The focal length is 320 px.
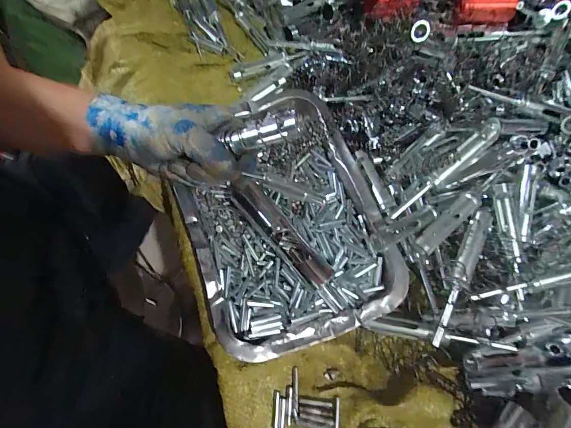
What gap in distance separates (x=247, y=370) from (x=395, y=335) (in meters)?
0.14

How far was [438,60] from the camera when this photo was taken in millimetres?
343

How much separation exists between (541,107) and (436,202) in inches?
6.43

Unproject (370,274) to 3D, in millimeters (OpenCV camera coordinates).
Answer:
(82, 58, 314)

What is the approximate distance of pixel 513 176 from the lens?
1.117 ft

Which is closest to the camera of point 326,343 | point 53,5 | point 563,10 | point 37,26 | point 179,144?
point 179,144

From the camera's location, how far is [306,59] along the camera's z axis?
0.40m

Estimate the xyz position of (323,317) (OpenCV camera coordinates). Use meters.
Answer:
(0.035, 0.094, 0.293)

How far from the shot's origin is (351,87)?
1.237ft

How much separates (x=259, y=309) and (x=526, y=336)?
0.25 m

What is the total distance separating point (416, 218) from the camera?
30.7cm

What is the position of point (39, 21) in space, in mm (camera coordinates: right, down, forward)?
(-564, -442, 744)

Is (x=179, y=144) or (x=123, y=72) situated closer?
(x=179, y=144)

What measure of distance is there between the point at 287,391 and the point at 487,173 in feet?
0.92

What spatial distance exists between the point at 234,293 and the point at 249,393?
0.09 metres

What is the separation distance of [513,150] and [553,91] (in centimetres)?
11.4

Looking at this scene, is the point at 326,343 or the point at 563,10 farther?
the point at 563,10

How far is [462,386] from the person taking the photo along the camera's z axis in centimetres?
29.5

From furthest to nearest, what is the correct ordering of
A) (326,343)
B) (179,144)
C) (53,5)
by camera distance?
(53,5)
(326,343)
(179,144)

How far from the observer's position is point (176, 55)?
40.0 centimetres

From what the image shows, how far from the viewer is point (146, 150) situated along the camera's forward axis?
0.28 metres

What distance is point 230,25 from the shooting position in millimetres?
421

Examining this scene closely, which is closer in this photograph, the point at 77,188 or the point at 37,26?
the point at 77,188
